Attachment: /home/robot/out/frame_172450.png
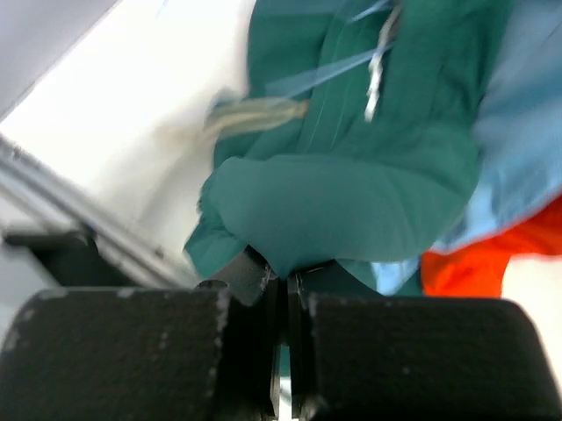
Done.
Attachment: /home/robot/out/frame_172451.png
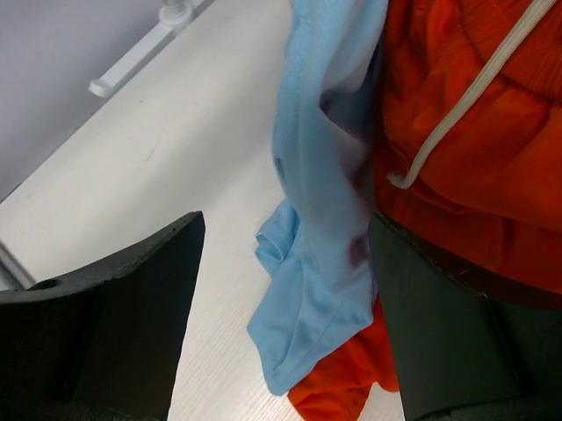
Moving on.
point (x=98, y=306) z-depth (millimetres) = 70
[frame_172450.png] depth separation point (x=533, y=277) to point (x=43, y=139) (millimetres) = 57
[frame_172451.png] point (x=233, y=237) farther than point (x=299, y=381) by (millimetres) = 79
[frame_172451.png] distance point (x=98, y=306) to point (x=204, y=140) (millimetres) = 426
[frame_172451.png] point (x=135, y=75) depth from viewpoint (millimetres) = 530
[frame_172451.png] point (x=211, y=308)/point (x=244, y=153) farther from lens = point (x=244, y=153)
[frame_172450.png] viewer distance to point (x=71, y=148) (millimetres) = 384
